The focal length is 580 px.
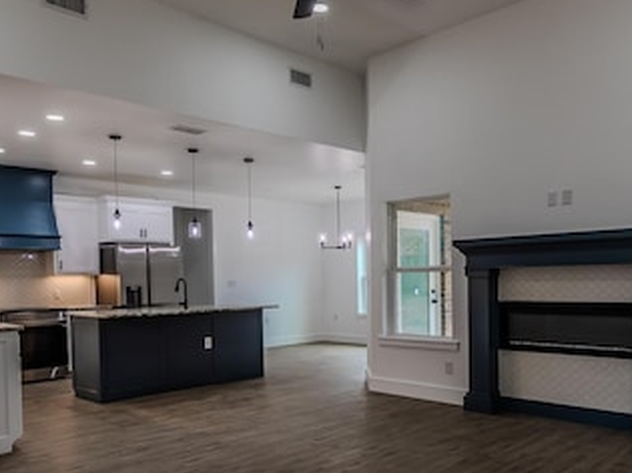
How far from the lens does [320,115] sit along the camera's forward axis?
6908 millimetres

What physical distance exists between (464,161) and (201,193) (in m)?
5.92

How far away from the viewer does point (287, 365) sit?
8.81 meters

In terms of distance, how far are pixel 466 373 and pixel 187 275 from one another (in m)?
6.15

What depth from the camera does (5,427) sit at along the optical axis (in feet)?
14.6

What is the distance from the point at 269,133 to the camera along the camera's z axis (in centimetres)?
642

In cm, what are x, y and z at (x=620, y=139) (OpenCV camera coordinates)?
(255, -80, 488)

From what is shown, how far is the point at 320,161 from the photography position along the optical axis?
7.87 metres

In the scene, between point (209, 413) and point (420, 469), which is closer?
point (420, 469)

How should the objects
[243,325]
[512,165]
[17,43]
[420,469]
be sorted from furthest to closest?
[243,325], [512,165], [17,43], [420,469]

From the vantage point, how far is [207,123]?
599 centimetres

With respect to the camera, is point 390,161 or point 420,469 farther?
point 390,161

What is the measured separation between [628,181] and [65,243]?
7.34 metres

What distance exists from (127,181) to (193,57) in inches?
162

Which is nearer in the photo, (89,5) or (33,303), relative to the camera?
(89,5)

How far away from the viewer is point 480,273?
5522 mm

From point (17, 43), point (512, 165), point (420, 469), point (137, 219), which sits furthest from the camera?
point (137, 219)

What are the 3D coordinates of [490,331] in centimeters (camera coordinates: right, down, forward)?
(167, 92, 543)

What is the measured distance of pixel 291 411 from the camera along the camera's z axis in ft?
18.5

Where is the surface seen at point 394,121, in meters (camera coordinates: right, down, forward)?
(0.88, -1.25, 6.59)

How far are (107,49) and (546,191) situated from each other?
13.3 feet

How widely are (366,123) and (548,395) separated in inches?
153

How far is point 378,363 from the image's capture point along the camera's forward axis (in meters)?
6.55
